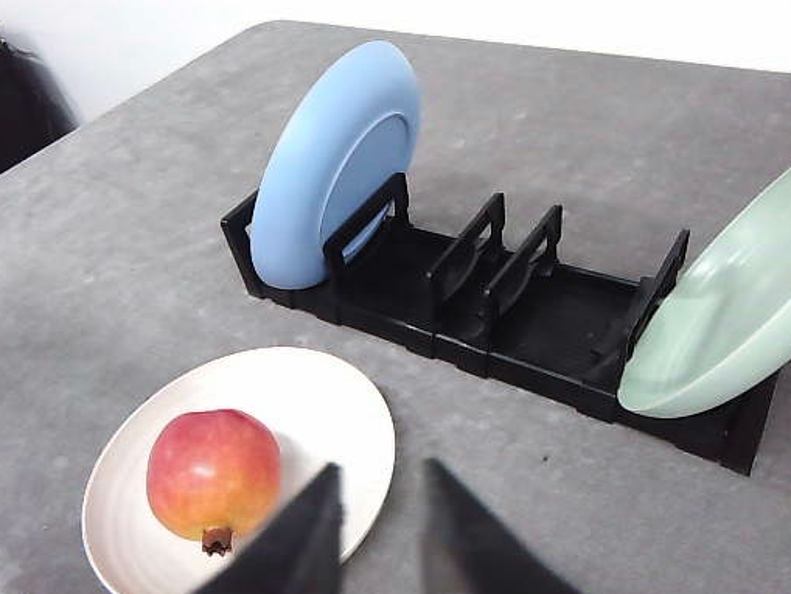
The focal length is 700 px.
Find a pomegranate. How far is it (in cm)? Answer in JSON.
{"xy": [215, 473], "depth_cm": 39.7}
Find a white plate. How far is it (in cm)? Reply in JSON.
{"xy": [322, 414], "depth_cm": 48.3}
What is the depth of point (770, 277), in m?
0.422
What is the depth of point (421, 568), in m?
0.398
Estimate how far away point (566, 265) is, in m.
0.534
